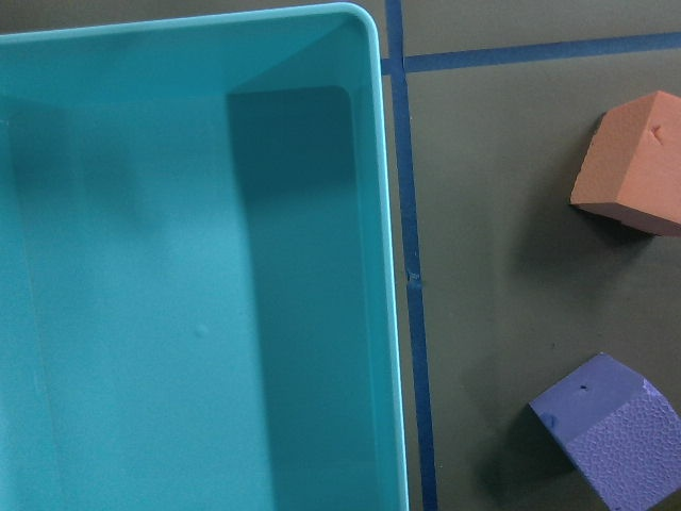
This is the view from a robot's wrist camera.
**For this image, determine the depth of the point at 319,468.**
Somewhere near 13.0 in.

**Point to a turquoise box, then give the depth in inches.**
192,266, 12.5 in

